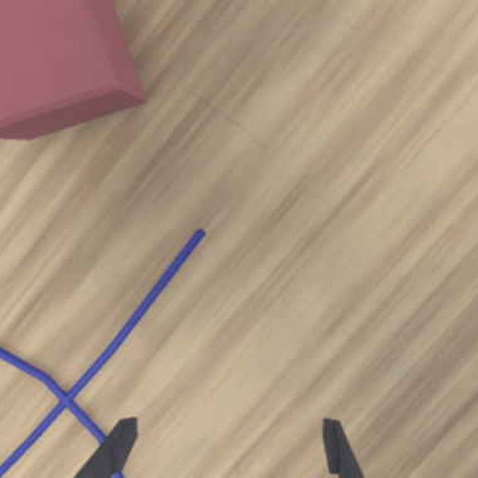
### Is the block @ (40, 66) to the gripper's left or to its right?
left

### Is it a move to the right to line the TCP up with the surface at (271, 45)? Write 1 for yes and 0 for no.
1

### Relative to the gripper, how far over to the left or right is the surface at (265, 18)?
1.0cm right

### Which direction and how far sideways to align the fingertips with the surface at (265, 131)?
1.0cm right

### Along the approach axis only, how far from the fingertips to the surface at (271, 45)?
approximately 3.7cm

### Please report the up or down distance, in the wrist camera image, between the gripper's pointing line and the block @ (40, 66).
9.6cm up

